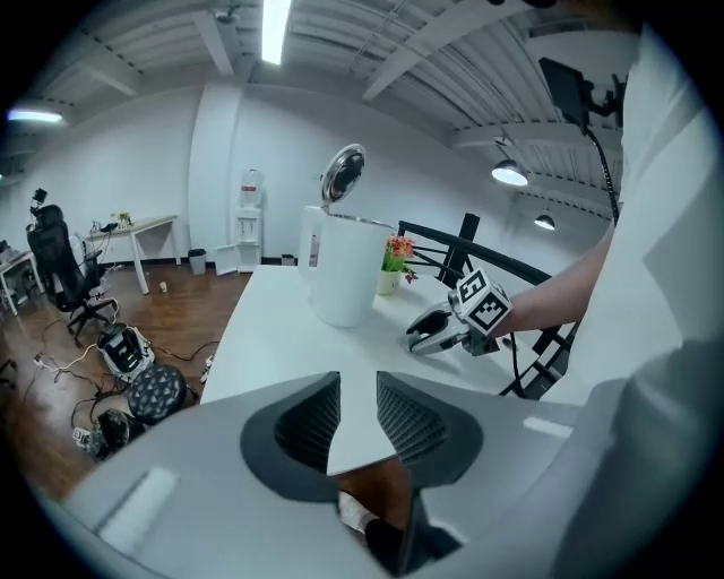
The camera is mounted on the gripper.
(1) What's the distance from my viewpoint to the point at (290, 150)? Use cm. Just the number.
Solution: 186.2
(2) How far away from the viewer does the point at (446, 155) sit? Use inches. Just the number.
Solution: 100.8
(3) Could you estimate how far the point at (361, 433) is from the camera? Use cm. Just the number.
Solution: 17.8
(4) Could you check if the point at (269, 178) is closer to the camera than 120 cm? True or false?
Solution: false
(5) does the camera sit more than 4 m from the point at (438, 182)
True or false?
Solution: false
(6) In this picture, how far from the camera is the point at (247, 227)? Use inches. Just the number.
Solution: 71.8
